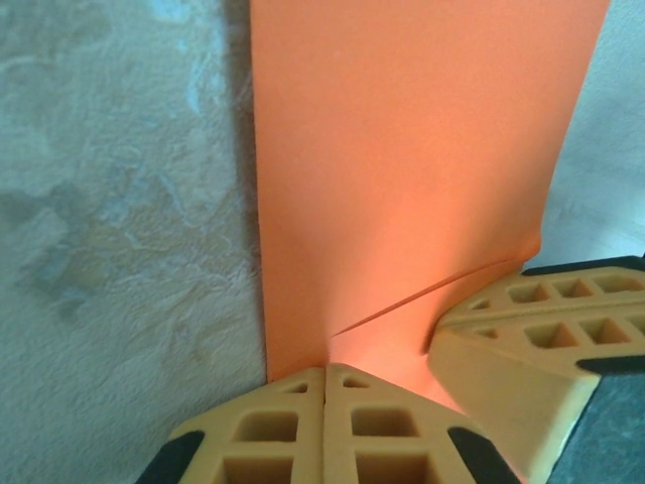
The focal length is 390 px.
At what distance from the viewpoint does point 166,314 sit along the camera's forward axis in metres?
0.062

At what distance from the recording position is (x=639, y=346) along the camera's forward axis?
0.088 metres

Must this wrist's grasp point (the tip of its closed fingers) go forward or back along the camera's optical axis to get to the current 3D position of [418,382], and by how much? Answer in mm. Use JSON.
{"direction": "forward", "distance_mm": 30}

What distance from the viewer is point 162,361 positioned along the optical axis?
0.065 m

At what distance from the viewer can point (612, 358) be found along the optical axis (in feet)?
0.283

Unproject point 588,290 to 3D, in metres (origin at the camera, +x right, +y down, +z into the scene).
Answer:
(0.077, 0.015, 0.111)

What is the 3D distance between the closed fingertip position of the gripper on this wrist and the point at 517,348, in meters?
0.049

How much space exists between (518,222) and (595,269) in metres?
0.030

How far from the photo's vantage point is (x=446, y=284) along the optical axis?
0.109 m

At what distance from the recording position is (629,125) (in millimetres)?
132

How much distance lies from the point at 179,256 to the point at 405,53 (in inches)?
1.95

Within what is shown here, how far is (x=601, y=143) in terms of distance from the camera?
0.411 feet

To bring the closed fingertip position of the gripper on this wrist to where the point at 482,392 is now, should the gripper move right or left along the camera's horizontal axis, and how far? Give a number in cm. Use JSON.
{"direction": "right", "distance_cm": 4.2}

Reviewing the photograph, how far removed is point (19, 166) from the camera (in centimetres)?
4.3

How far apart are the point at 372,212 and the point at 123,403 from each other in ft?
0.183

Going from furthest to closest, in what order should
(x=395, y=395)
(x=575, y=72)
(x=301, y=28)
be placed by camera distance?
(x=575, y=72), (x=395, y=395), (x=301, y=28)

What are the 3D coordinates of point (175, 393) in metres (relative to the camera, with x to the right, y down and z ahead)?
(-0.026, 0.028, 0.070)

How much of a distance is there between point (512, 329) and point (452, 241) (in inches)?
1.15

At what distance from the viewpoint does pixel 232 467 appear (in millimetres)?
59

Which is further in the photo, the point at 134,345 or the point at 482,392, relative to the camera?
the point at 482,392

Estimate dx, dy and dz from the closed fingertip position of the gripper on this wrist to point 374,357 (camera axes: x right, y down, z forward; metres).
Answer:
(0.014, -0.003, 0.009)

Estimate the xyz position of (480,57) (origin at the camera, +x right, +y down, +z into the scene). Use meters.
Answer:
(0.032, -0.036, 0.077)

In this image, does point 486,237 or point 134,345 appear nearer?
point 134,345

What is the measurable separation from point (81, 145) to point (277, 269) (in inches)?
1.42

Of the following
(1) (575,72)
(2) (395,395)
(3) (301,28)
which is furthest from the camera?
(1) (575,72)

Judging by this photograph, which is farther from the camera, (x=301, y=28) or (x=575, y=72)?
(x=575, y=72)

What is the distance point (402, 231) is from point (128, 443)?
0.067 meters
